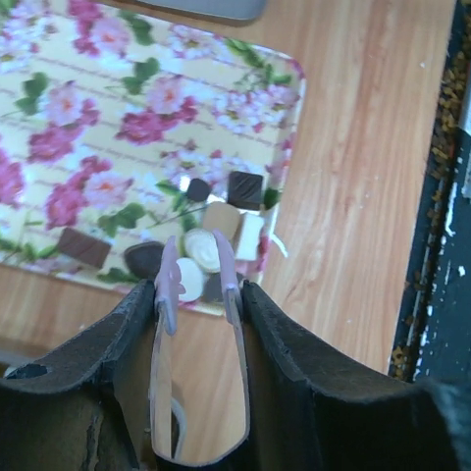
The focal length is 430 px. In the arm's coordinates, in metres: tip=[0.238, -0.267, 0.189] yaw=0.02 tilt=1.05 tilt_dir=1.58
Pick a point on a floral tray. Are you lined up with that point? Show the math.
Floral tray: pixel (78, 103)
Where the gripper would land if it went straight down: (195, 299)
Offset right in the picture ~ -0.095 m
Offset up in the picture ~ 0.151 m
Picture right, in the arm's axes = (cos(yaw), sin(yaw)) = (cos(0.02), sin(0.02)) = (1.000, 0.020)
Picture up, in the arm's axes = (-sin(yaw), cos(yaw)) = (-0.020, 1.000)
Move = offset right * picture right + offset up * picture up = -0.095 * (1.000, 0.020) + 0.151 * (-0.020, 1.000) = (-0.098, 0.149) m
Goal = tip + move = (0.238, -0.267) + (-0.098, 0.149) = (0.140, -0.118) m
Distance to move = sqrt((-0.098)**2 + 0.149**2) = 0.178 m
Lined up (within 0.02 m)? 0.178 >= 0.02, so no
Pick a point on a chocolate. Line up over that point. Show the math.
Chocolate: pixel (86, 249)
Where the gripper would land if it went straight down: (195, 299)
Offset right in the picture ~ -0.080 m
Offset up in the picture ~ 0.035 m
Picture right, in the arm's axes = (cos(yaw), sin(yaw)) = (cos(0.02), sin(0.02)) = (1.000, 0.020)
Picture up, in the arm's axes = (-sin(yaw), cos(yaw)) = (-0.020, 1.000)
Move = offset right * picture right + offset up * picture up = -0.080 * (1.000, 0.020) + 0.035 * (-0.020, 1.000) = (-0.081, 0.033) m
Goal = tip + move = (0.238, -0.267) + (-0.081, 0.033) = (0.157, -0.234) m
Distance to move = sqrt((-0.081)**2 + 0.033**2) = 0.087 m
Lined up before moving (within 0.02 m)? 0.087 >= 0.02, so no
